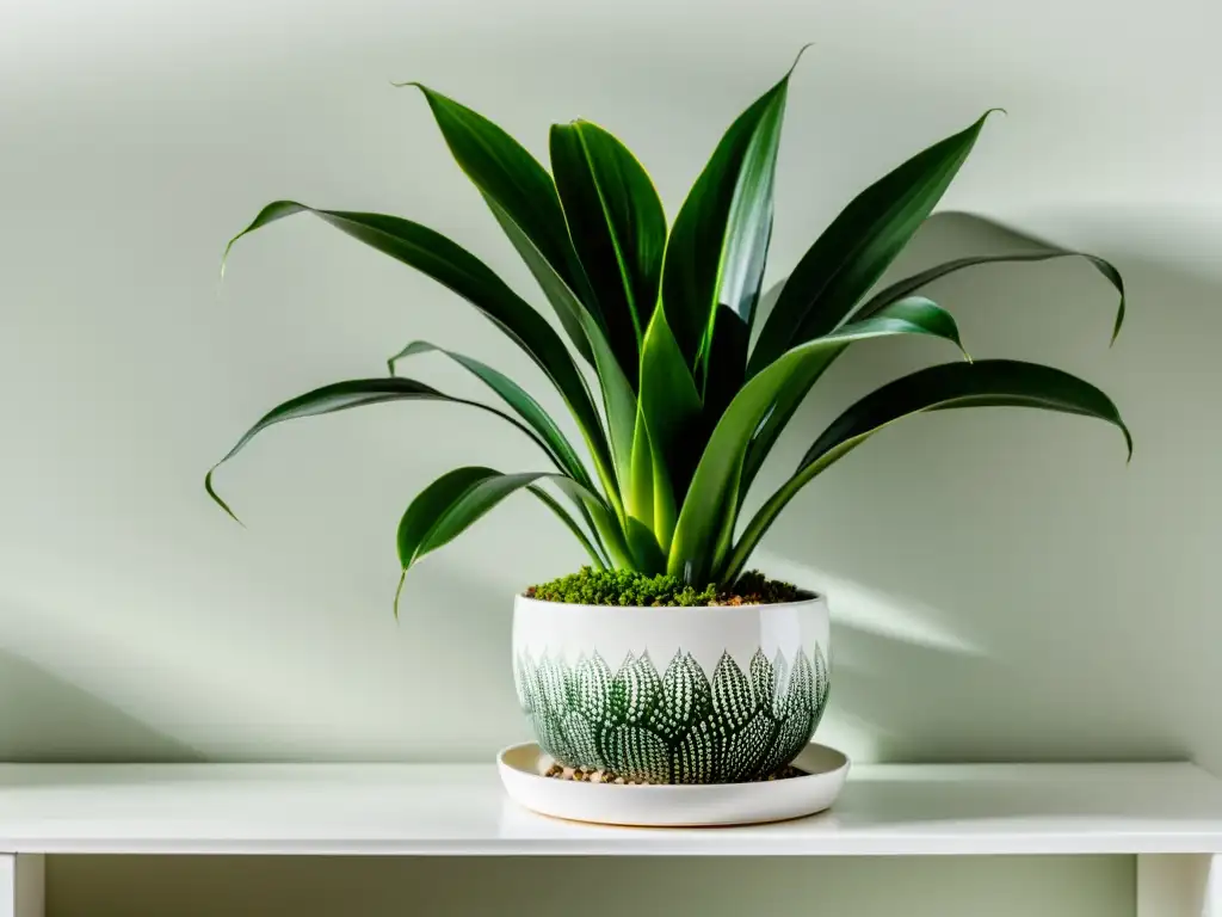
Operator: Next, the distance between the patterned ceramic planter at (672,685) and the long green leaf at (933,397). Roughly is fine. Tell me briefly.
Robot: Just about 206mm.
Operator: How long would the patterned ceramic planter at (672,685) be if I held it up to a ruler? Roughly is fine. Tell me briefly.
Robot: Probably 153mm.
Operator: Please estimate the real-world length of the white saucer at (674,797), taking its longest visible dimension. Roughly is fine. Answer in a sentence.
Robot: It comes to about 165mm.
